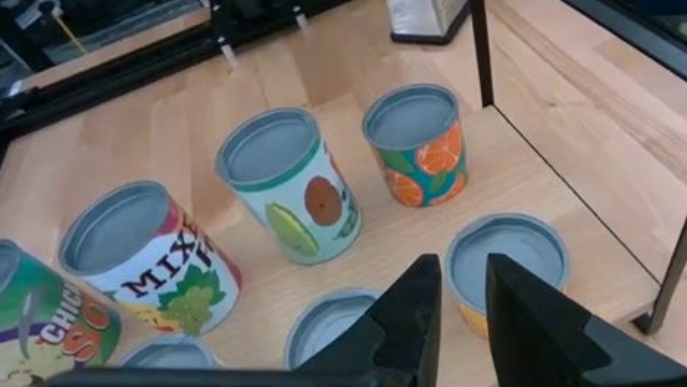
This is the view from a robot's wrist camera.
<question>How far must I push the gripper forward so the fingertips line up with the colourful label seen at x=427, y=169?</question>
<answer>19.5 cm in the pointing direction.</answer>
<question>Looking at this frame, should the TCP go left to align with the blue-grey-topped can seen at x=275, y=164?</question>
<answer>Yes</answer>
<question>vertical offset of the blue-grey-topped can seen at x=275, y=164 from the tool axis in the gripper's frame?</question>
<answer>Move the gripper 2.6 cm down.</answer>
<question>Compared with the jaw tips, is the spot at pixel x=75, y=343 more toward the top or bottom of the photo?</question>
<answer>The spot at pixel x=75, y=343 is closer to the bottom edge than the jaw tips.</answer>
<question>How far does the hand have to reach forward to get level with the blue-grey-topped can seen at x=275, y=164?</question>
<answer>17.0 cm along the approach axis.</answer>
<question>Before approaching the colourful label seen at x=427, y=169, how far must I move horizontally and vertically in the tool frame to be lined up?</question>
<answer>It's 0.4 cm to the left and 3.7 cm down.</answer>
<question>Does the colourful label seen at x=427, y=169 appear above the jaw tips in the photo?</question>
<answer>Yes.</answer>
